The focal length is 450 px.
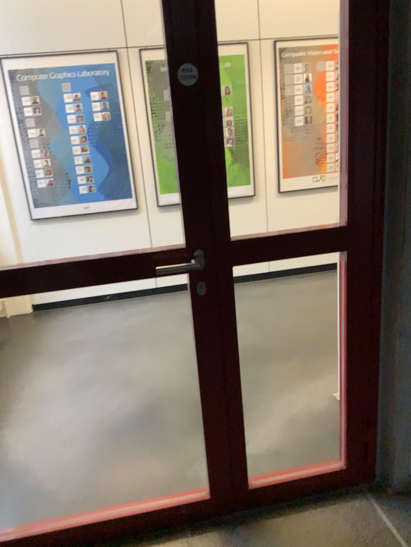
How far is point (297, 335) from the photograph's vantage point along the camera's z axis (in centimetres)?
329

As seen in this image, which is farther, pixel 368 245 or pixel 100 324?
pixel 100 324

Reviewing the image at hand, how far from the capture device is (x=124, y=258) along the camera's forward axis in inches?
56.6

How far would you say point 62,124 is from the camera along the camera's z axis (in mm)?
3730

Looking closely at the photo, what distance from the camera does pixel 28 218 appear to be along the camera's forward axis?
12.8 feet

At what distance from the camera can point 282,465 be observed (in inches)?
78.9

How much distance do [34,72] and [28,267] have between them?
9.26 ft

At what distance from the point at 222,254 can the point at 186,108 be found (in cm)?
47

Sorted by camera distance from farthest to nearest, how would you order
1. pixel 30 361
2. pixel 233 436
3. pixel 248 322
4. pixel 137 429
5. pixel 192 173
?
pixel 248 322
pixel 30 361
pixel 137 429
pixel 233 436
pixel 192 173

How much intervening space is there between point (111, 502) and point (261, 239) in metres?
1.30

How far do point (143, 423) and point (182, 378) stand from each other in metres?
0.50

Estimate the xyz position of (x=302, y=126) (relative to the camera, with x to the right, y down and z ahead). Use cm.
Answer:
(89, -130, 412)

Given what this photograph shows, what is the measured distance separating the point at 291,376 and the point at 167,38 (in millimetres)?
2066

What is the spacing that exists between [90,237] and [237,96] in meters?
1.80

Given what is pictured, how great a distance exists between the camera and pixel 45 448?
2.26 meters

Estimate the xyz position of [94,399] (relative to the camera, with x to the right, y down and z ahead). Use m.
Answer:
(-0.65, 0.78, 2.66)

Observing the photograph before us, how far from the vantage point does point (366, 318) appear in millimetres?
1659

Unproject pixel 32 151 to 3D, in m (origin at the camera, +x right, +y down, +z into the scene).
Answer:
(-1.44, -0.97, 3.76)

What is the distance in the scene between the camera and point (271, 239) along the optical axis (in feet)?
4.97

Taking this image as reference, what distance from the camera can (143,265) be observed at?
145 cm

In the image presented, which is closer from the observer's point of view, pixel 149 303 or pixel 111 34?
pixel 111 34

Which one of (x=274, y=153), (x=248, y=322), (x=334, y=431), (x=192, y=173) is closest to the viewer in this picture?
(x=192, y=173)
